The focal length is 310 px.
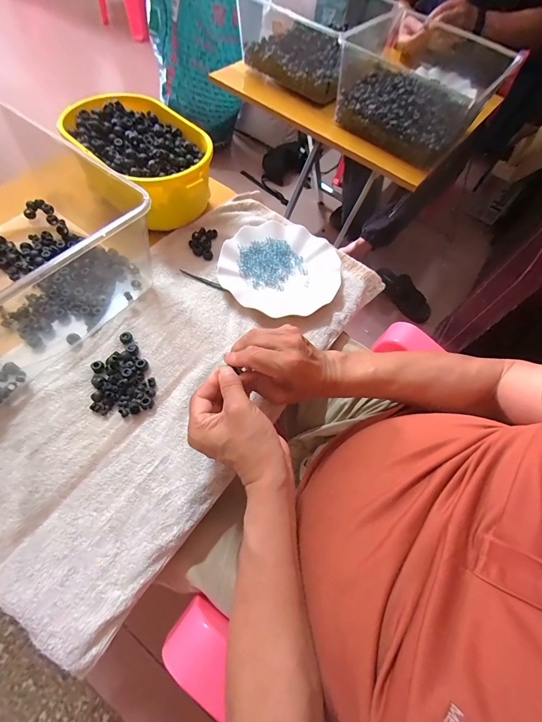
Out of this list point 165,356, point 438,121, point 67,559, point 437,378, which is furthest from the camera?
point 438,121

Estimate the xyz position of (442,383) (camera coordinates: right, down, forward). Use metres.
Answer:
(0.202, 0.027, 0.370)

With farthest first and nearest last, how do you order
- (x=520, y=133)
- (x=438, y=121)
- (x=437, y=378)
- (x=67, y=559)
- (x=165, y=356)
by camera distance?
(x=520, y=133), (x=438, y=121), (x=165, y=356), (x=437, y=378), (x=67, y=559)

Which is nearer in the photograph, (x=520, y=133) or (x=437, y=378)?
(x=437, y=378)

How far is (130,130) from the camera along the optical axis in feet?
1.586

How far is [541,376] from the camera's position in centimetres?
33.0

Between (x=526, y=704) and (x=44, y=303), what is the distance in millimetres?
563

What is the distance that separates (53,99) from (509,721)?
2831mm

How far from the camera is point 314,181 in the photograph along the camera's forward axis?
1327mm

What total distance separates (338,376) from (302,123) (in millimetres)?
696

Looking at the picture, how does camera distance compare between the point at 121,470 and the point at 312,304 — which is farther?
the point at 312,304

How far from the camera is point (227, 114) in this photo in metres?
1.321

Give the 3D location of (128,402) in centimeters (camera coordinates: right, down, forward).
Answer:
(-17.0, 5.0, 37.5)

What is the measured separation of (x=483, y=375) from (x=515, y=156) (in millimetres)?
1475

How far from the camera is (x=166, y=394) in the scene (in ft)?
1.282

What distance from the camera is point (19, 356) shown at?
39.1cm

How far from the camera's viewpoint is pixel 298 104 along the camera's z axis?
0.777 metres

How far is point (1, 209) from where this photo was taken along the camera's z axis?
477mm

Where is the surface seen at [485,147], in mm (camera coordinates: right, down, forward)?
(896, -891, 1309)

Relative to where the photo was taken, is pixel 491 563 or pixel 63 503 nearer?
pixel 491 563

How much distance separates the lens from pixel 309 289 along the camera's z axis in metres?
0.485

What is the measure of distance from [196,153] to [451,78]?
34.82 inches

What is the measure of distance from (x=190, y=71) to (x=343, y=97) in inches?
31.82
